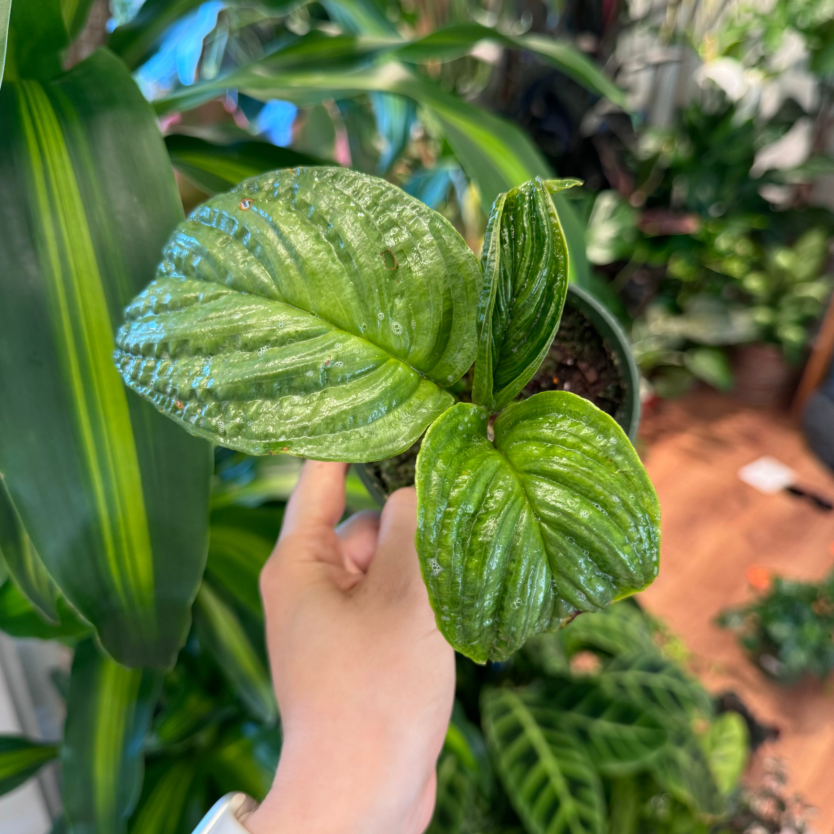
**Question:** Planning a pinch grasp on the large ribbed leaf at (306, 318): how wide is it?
A: 24.6 cm
B: 14.4 cm
C: 8.4 cm
D: 41.9 cm
**Answer:** C

**Question:** Measure the plastic nursery pot for me, longest side.
A: 17.8 cm
B: 10.9 cm
**Answer:** B

